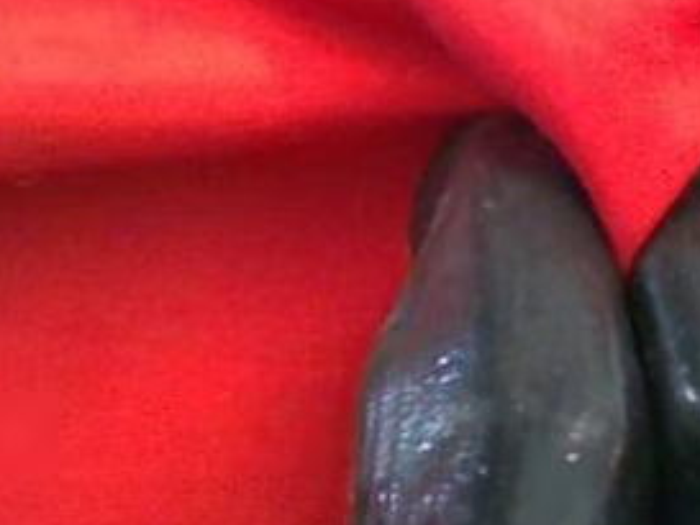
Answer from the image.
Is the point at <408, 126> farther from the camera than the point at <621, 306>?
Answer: Yes
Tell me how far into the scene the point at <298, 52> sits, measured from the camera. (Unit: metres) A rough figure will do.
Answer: Roughly 0.08 m
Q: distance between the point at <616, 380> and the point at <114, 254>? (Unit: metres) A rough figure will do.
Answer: Roughly 0.06 m
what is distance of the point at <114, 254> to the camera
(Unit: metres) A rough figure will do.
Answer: Roughly 0.10 m
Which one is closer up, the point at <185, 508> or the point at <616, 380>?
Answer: The point at <616, 380>
